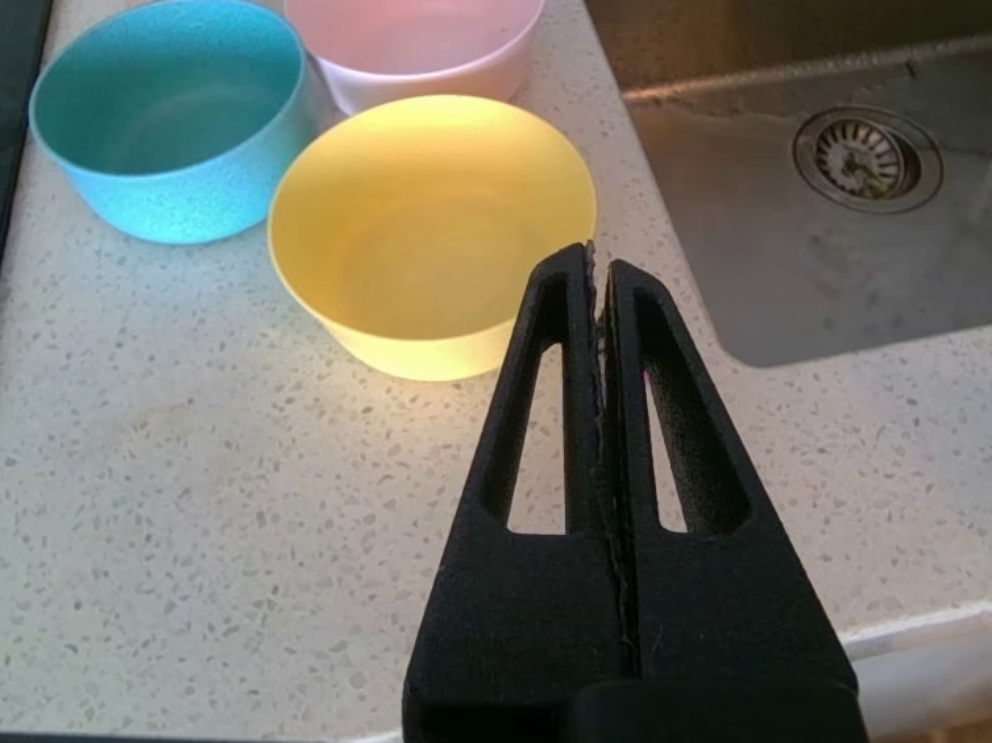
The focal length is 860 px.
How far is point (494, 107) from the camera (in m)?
0.347
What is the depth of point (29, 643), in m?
0.279
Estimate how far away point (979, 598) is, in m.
0.274
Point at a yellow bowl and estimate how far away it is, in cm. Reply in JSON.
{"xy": [435, 194], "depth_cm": 36.4}
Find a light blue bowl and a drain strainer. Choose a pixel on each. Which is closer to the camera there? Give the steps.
Light blue bowl: at (171, 111), depth ≈ 40.8 cm
Drain strainer: at (868, 164), depth ≈ 66.0 cm
Comparison: 40.8 < 66.0
Closer to the camera: light blue bowl
